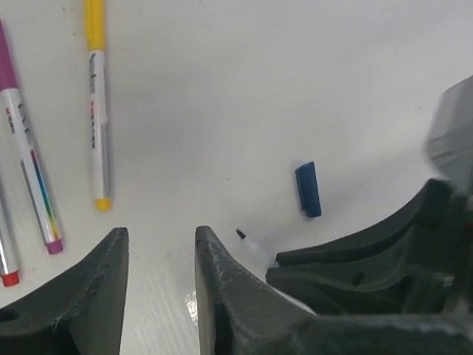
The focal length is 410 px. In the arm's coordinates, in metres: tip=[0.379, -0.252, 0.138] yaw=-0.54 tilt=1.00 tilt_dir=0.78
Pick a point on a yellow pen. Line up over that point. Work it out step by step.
Yellow pen: at (96, 34)
Going straight down, the gripper lands at: (101, 228)
Error right in the image ≈ -0.010 m
Error up in the image ≈ 0.120 m
Image right, in the arm's axes = (cos(yaw), sin(yaw)) = (cos(-0.54), sin(-0.54)) = (0.858, -0.514)
Image up, in the arm's axes = (-sin(yaw), cos(yaw)) = (0.514, 0.858)
Move = error right × image right + error up × image up = -0.010 × (0.858, -0.514) + 0.120 × (0.514, 0.858) = (0.053, 0.108) m
Target = tip + move = (0.379, -0.252) + (0.053, 0.108) = (0.432, -0.144) m
Length of the move = √(0.053² + 0.108²) = 0.120 m
Lined up before the move (within 0.02 m)? 0.120 ≥ 0.02, so no
